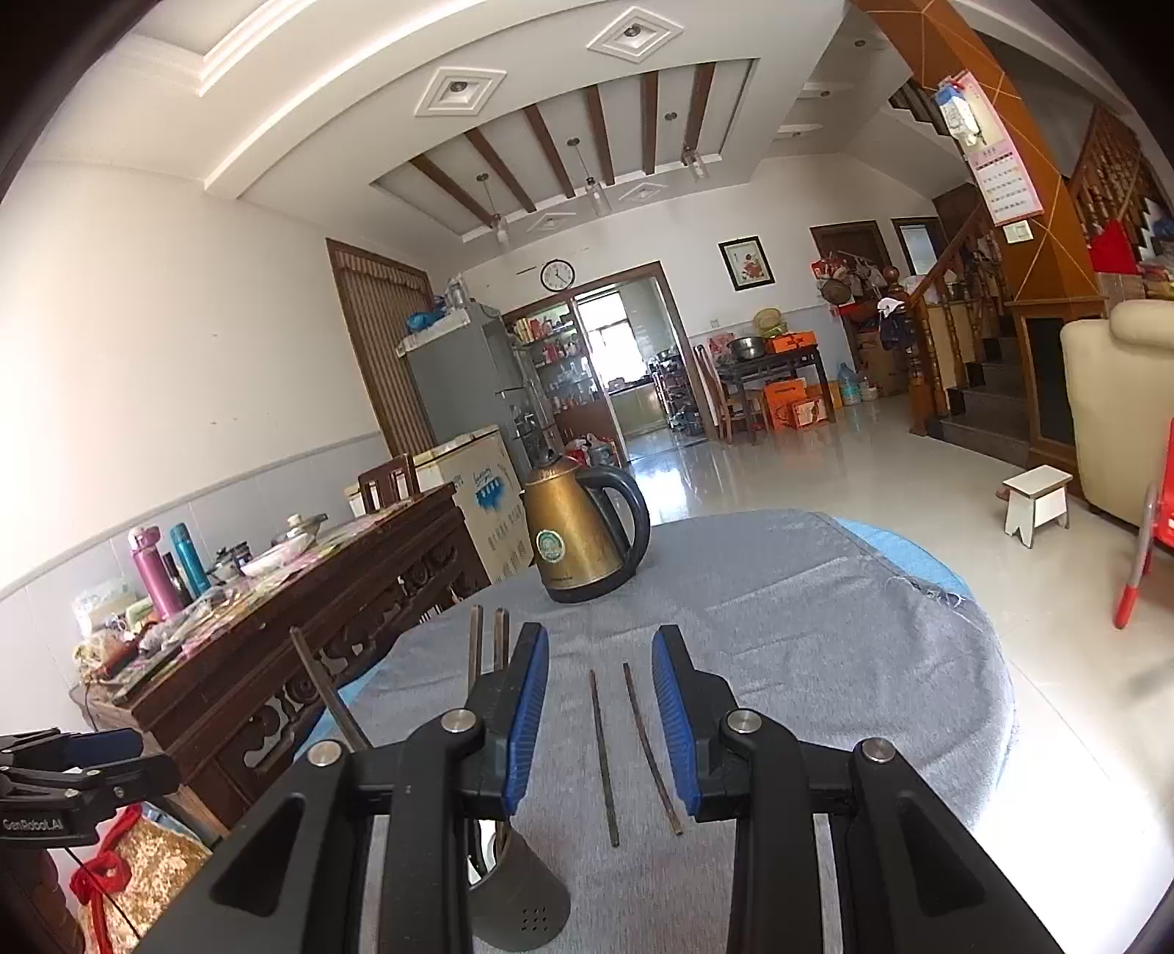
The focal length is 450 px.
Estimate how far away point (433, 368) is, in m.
3.034
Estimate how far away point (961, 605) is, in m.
0.342
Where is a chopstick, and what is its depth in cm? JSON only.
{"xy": [674, 823], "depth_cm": 27.3}
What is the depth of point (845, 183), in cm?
353.5
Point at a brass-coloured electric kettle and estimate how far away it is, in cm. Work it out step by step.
Position in the image: (585, 555)
Opposite edges: (530, 534), (647, 508)
Apparent size = sqrt((647 - 530)^2 + (534 - 508)^2) = 120 px
Actual size: about 18.7 cm
Distance from the camera = focal length * actual size / apparent size = 450 * 18.7 / 120 = 70.1 cm
